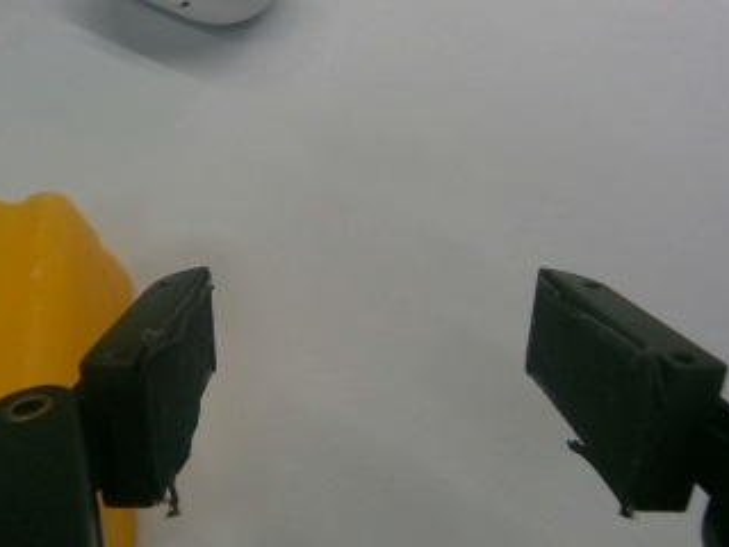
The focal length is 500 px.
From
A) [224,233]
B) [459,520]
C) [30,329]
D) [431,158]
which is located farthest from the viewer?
[431,158]

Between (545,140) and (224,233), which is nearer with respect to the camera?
(224,233)

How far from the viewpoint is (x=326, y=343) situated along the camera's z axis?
200 mm

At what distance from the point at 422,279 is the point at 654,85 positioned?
6.96 inches

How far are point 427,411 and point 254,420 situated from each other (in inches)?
2.59

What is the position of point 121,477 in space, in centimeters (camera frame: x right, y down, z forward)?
(-3.5, 2.9, 6.8)

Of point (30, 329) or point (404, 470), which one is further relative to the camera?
point (404, 470)

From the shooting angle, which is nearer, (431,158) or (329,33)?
(431,158)

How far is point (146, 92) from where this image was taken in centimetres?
26.0

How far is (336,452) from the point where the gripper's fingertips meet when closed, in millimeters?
92

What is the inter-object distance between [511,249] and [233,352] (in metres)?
0.128

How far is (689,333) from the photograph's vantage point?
0.688 feet

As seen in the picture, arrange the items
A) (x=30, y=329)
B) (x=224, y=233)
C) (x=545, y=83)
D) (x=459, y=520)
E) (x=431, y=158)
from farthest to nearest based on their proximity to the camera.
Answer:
(x=545, y=83), (x=431, y=158), (x=224, y=233), (x=459, y=520), (x=30, y=329)

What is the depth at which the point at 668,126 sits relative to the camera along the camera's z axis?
262mm

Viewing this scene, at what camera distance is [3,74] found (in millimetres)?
263

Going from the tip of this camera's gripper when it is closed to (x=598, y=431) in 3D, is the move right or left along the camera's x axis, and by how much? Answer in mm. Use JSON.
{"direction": "right", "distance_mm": 36}

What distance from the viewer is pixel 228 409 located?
18.7 centimetres

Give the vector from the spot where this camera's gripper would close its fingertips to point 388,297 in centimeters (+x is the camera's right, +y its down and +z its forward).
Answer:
(0.9, 0.4, 9.8)

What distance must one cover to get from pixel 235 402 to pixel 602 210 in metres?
0.184

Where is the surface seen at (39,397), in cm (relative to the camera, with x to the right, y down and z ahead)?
(-4.5, 1.7, 6.5)

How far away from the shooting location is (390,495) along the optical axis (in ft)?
0.579

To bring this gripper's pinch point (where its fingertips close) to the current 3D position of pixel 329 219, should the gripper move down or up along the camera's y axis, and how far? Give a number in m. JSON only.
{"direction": "up", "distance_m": 0.031}

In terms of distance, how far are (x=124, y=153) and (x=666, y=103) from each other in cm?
28.1

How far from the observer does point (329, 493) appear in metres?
0.176

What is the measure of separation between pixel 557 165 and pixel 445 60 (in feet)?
0.288

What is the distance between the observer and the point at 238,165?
24.0cm

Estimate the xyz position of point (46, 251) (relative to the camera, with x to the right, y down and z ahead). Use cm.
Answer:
(-9.5, -0.6, 14.0)
